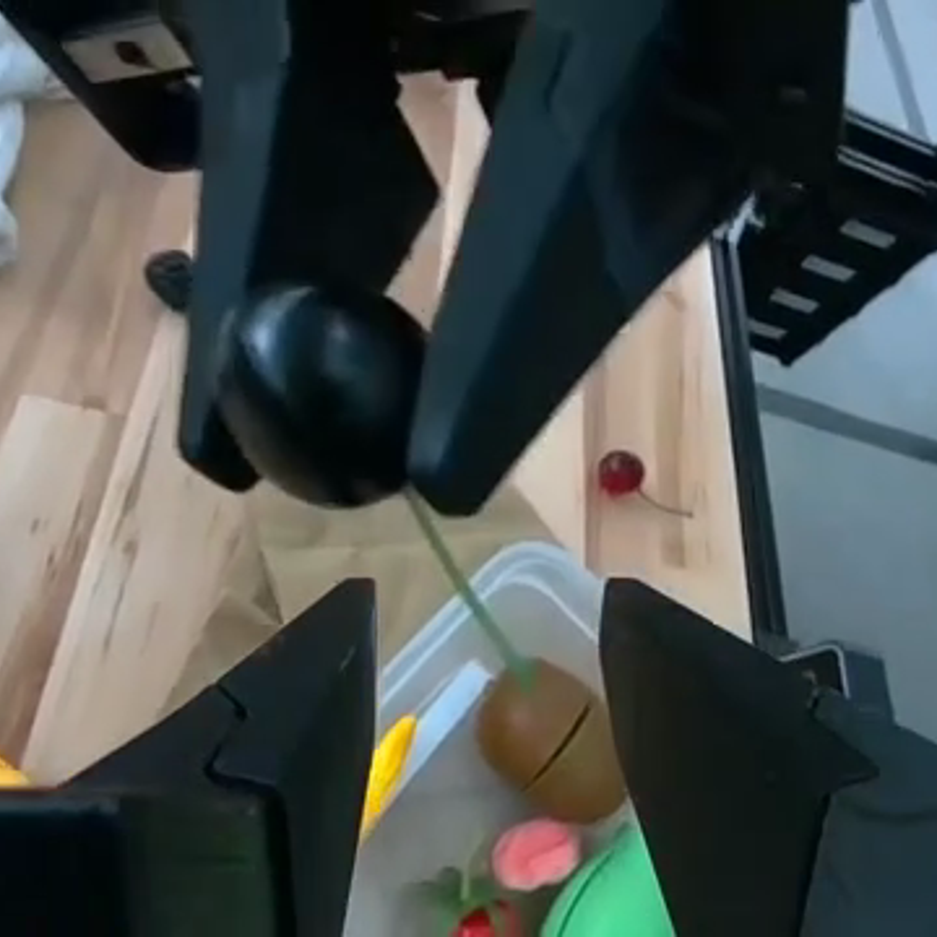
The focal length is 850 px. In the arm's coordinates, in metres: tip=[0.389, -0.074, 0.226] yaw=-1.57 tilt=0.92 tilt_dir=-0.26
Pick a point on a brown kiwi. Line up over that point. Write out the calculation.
Brown kiwi: at (540, 737)
Going straight down, the gripper lands at: (242, 844)
Gap right in the picture ≈ 0.101 m
Gap up in the picture ≈ 0.036 m
Picture right, in the arm's axes = (cos(yaw), sin(yaw)) = (cos(-1.57), sin(-1.57)) = (0.001, -1.000)
Picture up, in the arm's axes = (-sin(yaw), cos(yaw)) = (1.000, 0.001)
Move = gap right * picture right + gap up * picture up = 0.101 * (0.001, -1.000) + 0.036 * (1.000, 0.001) = (0.036, -0.101) m
Target = tip + move = (0.389, -0.074) + (0.036, -0.101) = (0.425, -0.175) m
Length of the move = sqrt(0.036^2 + (-0.101)^2) = 0.107 m
Lined up to begin with (within 0.02 m)? 0.107 >= 0.02, so no
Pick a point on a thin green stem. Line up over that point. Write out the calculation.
Thin green stem: at (467, 592)
Going straight down, the gripper lands at: (242, 844)
Gap right in the picture ≈ 0.061 m
Gap up in the picture ≈ 0.078 m
Picture right, in the arm's axes = (cos(yaw), sin(yaw)) = (cos(-1.57), sin(-1.57)) = (0.001, -1.000)
Picture up, in the arm's axes = (-sin(yaw), cos(yaw)) = (1.000, 0.001)
Move = gap right * picture right + gap up * picture up = 0.061 * (0.001, -1.000) + 0.078 * (1.000, 0.001) = (0.078, -0.061) m
Target = tip + move = (0.389, -0.074) + (0.078, -0.061) = (0.467, -0.135) m
Length of the move = sqrt(0.078^2 + (-0.061)^2) = 0.099 m
Lined up to begin with (within 0.02 m)? 0.099 >= 0.02, so no
